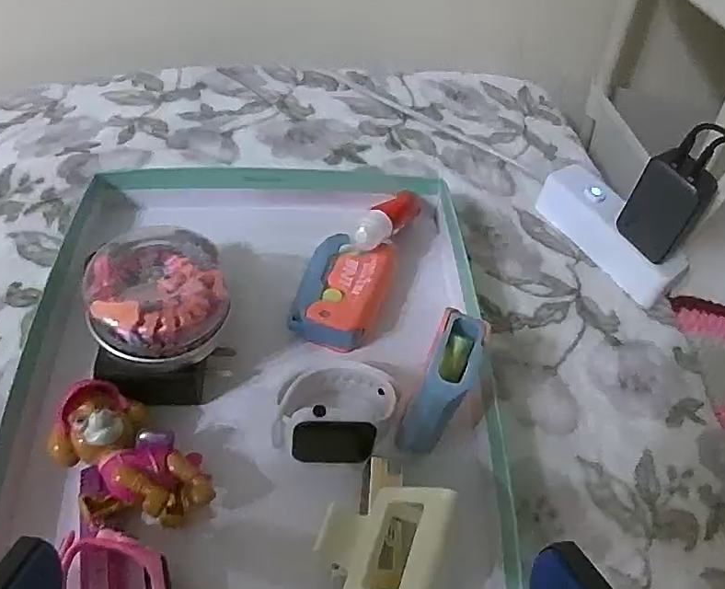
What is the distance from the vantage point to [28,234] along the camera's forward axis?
1.109ft

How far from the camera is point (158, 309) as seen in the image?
234mm

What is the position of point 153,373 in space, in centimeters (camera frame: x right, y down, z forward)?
(-9.5, 3.5, 24.4)

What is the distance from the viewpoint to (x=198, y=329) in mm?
238

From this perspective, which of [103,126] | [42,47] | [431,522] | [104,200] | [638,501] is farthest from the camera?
[42,47]

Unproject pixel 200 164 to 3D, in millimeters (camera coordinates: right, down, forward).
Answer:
(-116, -98, 397)

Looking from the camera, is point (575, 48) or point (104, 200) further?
point (575, 48)

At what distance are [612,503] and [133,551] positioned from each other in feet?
0.763

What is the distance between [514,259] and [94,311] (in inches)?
10.24

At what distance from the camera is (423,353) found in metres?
0.304

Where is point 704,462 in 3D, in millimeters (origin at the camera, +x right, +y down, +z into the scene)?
(208, 90, 284)

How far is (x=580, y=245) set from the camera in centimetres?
38.6

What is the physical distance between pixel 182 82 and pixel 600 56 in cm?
43.7

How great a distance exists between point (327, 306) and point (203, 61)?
35.0cm

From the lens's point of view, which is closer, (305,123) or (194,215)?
(194,215)

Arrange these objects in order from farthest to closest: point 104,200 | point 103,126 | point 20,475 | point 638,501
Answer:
point 103,126 → point 104,200 → point 638,501 → point 20,475

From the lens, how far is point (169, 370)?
24.5 cm

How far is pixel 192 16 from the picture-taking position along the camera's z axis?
0.477 meters

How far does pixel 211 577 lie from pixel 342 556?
0.063m

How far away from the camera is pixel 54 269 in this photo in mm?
280

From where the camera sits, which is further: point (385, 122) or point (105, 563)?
point (385, 122)

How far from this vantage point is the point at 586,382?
0.310m

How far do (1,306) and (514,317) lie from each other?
0.313 meters
